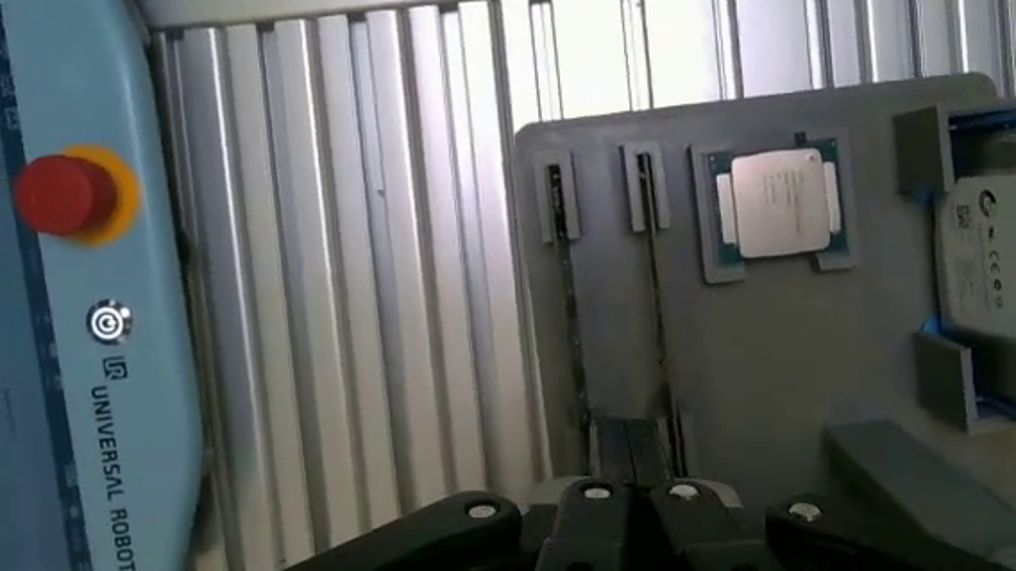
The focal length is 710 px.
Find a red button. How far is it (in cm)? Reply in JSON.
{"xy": [65, 196], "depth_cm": 24.7}
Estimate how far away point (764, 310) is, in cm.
30.2
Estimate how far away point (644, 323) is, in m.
0.302
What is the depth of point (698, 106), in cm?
30.1
